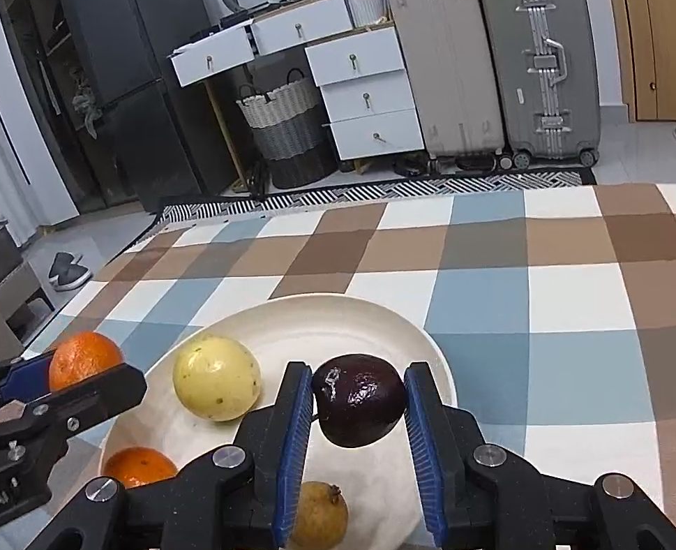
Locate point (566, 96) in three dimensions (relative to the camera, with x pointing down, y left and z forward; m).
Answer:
(-0.707, -0.895, 1.412)

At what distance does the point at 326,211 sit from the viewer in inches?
20.56

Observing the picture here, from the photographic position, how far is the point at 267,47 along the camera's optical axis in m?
1.740

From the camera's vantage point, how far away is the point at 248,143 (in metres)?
2.347

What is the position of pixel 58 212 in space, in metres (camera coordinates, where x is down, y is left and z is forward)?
(-0.555, 2.535, 3.252)

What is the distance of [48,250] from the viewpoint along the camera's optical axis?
296.8 cm

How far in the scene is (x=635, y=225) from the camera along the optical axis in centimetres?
32.0

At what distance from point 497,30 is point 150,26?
1.755m

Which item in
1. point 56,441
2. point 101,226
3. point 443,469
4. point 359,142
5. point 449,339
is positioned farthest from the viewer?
point 101,226

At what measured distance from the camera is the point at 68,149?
2811 millimetres

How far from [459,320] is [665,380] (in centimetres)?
15.6

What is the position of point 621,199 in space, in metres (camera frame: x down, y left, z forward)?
(-0.077, -0.286, 0.360)

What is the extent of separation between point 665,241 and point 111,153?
314.0cm

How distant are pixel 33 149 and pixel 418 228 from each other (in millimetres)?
3805

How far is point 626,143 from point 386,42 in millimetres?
1235

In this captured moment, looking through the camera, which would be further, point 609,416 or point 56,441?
point 609,416

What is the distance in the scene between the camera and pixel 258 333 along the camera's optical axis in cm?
33.7

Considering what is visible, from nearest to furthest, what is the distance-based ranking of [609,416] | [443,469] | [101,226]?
[443,469], [609,416], [101,226]

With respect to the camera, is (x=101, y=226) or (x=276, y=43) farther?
(x=101, y=226)

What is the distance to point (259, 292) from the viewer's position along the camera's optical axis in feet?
1.379

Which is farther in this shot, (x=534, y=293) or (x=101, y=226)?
(x=101, y=226)

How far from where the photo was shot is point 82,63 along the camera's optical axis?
2.100 m

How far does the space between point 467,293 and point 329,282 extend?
131 mm
